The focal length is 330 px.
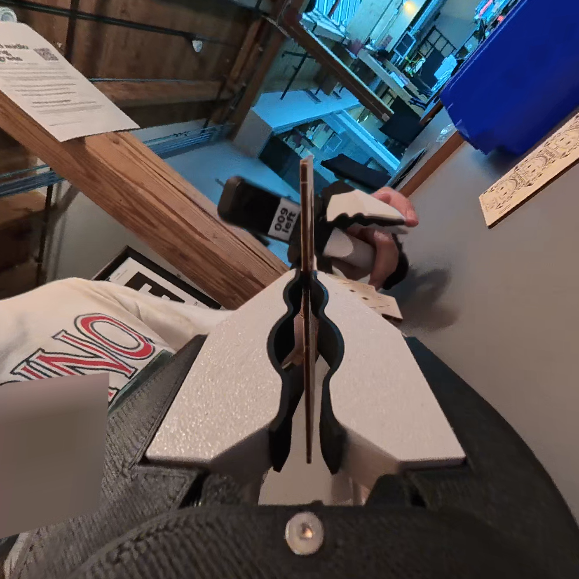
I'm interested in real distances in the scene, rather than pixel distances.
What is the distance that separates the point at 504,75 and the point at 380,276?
8.65 inches

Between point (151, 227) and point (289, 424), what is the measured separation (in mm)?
839

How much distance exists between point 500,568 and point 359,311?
69 mm

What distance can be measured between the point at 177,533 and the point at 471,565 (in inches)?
1.67

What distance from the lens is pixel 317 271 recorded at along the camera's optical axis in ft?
0.422

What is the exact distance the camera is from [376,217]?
0.748ft

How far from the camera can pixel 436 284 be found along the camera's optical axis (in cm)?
29.2

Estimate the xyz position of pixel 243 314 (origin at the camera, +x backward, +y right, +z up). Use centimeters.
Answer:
(-10.4, -1.4, -0.8)

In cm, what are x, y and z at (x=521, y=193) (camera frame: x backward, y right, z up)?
(-27.3, 19.5, 8.0)

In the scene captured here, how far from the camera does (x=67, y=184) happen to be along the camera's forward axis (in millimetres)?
3617

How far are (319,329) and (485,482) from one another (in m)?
0.059

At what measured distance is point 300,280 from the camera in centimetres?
12.5

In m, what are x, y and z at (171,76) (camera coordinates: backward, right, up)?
(-4.299, -1.445, 2.617)

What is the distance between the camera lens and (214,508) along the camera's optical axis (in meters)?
0.052

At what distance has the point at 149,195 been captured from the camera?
95.9 cm

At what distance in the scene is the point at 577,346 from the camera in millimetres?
132

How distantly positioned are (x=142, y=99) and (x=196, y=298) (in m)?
3.684

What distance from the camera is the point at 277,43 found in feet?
15.928
